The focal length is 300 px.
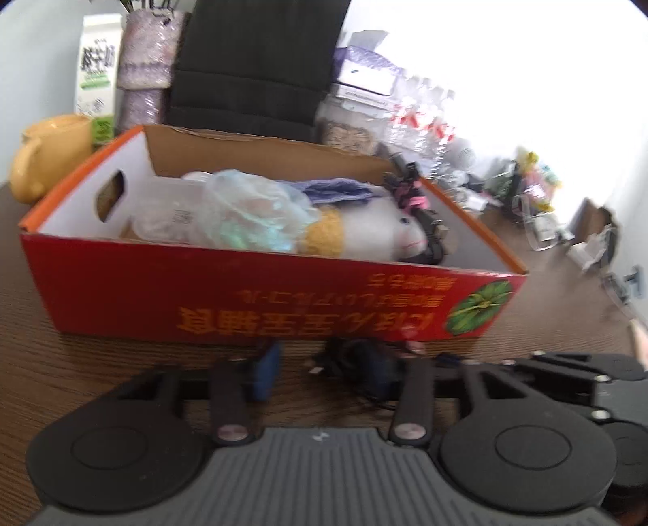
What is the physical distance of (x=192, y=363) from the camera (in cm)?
14.7

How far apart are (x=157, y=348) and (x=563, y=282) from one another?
23.62 inches

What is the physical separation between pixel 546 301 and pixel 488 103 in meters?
0.520

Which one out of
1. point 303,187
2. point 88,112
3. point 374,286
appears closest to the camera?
point 374,286

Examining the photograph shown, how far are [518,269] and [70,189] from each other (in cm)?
31.8

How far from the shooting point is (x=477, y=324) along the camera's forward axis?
8.51 inches

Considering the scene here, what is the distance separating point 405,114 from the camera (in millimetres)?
540

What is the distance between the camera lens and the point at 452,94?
0.536m

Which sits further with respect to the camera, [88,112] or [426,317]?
[88,112]

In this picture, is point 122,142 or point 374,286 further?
point 122,142

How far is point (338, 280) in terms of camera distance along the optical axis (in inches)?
5.70

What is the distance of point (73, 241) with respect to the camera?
0.313 feet

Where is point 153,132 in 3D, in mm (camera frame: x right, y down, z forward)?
(-179, -146, 261)

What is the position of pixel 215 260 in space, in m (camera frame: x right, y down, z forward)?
(-0.044, -0.004, 0.121)

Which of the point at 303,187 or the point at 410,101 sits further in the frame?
the point at 410,101

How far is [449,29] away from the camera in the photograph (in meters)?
0.460

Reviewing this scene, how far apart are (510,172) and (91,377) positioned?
88.9 centimetres

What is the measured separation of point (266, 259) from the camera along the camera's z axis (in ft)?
0.417

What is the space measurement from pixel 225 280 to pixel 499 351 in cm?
23.0

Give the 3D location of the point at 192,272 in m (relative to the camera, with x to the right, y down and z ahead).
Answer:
(-0.056, 0.001, 0.122)

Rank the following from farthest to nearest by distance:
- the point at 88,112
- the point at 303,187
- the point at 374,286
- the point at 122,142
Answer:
the point at 88,112 → the point at 122,142 → the point at 303,187 → the point at 374,286

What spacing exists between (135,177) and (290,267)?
0.215 metres

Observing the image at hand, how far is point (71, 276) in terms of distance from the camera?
10.6 cm
